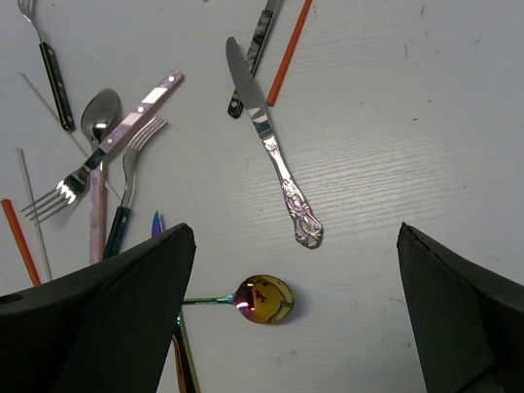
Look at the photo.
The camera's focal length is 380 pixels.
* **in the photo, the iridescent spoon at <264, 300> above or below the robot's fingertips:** Below.
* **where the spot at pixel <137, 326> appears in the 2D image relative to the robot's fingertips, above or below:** Below.
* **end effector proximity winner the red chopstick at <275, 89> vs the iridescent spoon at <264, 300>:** The iridescent spoon.
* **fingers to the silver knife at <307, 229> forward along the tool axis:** 11.3 cm.
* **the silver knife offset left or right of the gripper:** 0.2 cm right.
